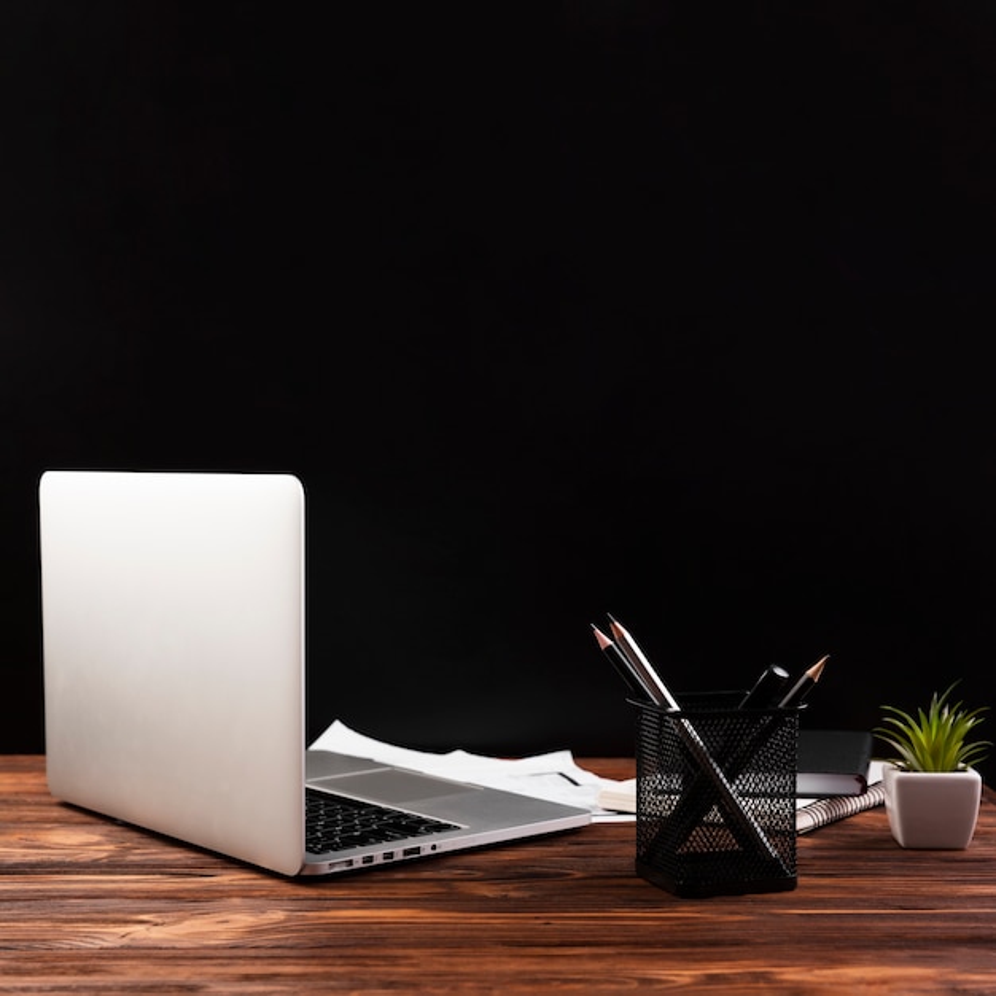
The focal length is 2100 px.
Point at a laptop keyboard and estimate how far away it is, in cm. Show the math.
Location: (358, 823)
Endpoints: (304, 821), (459, 828)
Span in the image = sqrt((459 - 304)**2 + (828 - 821)**2) = 155 px
Physical span ~ 8.6 cm
Distance = focal length * physical span / span in the image = 2100 * 8.6 / 155 = 116.5 cm
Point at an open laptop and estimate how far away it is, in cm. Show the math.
Location: (220, 681)
Endpoints: (38, 505), (406, 858)
Span in the image = sqrt((406 - 38)**2 + (858 - 505)**2) = 510 px
Physical span ~ 28.1 cm
Distance = focal length * physical span / span in the image = 2100 * 28.1 / 510 = 115.7 cm
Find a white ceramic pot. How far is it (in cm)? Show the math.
Location: (933, 807)
Endpoints: (885, 801), (977, 813)
Span in the image = sqrt((977 - 885)**2 + (813 - 801)**2) = 93 px
Physical span ~ 5.2 cm
Distance = focal length * physical span / span in the image = 2100 * 5.2 / 93 = 117.4 cm
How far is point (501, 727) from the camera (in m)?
1.501
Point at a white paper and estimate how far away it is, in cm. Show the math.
Location: (484, 767)
Endpoints: (319, 739), (624, 818)
Span in the image = sqrt((624 - 319)**2 + (818 - 739)**2) = 315 px
Physical span ~ 21.0 cm
Distance = focal length * physical span / span in the image = 2100 * 21.0 / 315 = 140.0 cm
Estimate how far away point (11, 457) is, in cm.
150.1
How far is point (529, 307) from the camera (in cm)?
148.4
